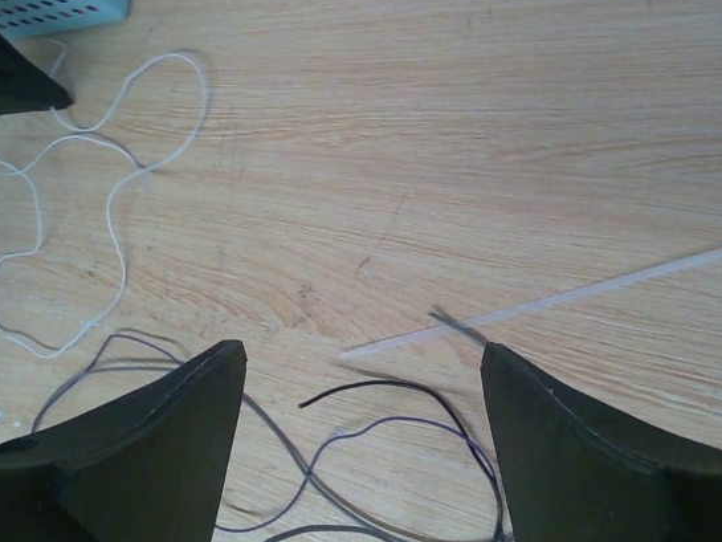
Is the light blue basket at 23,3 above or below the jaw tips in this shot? In the shot, the light blue basket at 23,3 is above the jaw tips.
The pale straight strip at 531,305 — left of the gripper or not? no
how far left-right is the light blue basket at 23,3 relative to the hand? To line the gripper up with the light blue basket, it needs to move 0.274 m to the left.
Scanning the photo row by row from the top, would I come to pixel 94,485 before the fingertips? No.
